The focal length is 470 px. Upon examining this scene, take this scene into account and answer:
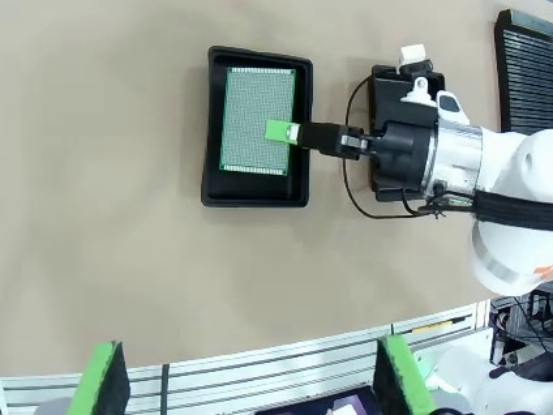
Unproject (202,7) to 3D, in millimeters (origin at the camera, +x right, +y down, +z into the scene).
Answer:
(-90, -251, 547)

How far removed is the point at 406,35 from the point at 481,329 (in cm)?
67.8

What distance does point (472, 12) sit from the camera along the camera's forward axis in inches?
28.74

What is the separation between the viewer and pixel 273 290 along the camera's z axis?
2.037ft

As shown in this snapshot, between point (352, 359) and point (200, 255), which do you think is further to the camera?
point (352, 359)

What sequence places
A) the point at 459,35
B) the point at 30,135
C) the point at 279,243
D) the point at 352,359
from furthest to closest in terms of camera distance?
the point at 352,359 > the point at 459,35 > the point at 279,243 > the point at 30,135

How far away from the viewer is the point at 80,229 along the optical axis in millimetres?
514

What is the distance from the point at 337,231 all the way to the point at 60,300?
376mm

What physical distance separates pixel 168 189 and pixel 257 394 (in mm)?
426

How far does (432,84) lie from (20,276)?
0.629 metres

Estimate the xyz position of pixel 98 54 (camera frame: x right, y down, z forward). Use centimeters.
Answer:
(-20.7, -18.0, 50.3)

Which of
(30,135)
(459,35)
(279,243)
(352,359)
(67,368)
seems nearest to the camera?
(30,135)

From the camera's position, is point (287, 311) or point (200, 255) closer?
point (200, 255)

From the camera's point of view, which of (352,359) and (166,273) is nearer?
(166,273)

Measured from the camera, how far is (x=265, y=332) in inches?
24.48

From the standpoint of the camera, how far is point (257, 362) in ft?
2.529

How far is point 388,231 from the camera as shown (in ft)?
2.256

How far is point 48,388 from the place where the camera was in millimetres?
632

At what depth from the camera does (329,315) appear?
25.99 inches

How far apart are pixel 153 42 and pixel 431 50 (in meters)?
0.432

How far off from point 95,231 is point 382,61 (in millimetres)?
462

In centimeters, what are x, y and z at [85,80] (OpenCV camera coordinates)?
(-22.0, -14.8, 50.0)

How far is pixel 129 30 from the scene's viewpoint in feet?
1.689
